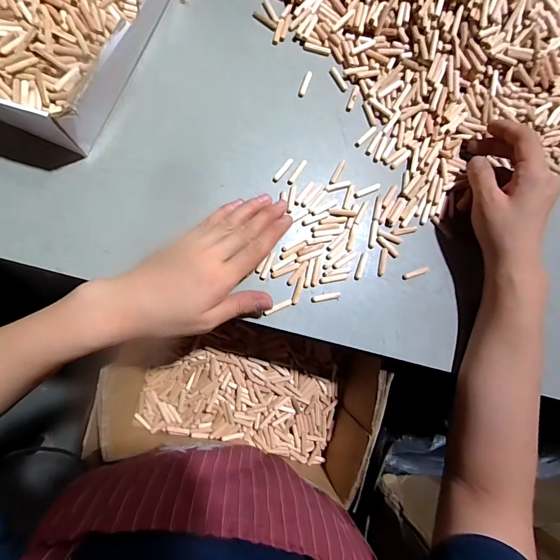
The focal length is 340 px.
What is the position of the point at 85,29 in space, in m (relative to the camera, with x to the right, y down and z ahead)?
(-0.180, -0.233, 0.315)

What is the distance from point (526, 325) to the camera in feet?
1.03

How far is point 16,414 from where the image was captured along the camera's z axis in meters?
0.92

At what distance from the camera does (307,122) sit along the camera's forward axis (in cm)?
36.8

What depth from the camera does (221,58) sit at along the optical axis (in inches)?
14.39

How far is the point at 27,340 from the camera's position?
267 millimetres

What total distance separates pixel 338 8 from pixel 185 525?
49.5 centimetres

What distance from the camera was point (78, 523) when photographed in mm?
204

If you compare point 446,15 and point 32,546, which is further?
point 446,15

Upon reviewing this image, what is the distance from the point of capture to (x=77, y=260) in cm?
31.7

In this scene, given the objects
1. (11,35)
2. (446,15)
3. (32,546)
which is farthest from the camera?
(446,15)

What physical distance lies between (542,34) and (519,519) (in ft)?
1.59

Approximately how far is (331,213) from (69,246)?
25.8 centimetres

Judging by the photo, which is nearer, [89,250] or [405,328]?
[89,250]

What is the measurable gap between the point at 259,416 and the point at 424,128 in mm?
401

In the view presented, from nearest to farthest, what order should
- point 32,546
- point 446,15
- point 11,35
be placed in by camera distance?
point 32,546 → point 11,35 → point 446,15

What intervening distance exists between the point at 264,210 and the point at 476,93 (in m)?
0.27

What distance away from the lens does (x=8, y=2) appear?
30.5 cm

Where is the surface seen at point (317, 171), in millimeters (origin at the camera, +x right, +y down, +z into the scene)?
(40, -116, 361)

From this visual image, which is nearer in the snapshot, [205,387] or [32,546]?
[32,546]

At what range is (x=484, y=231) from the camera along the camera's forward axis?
326 mm

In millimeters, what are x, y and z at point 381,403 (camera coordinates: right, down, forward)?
(117, 141, 390)

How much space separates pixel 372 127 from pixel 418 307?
0.669 ft
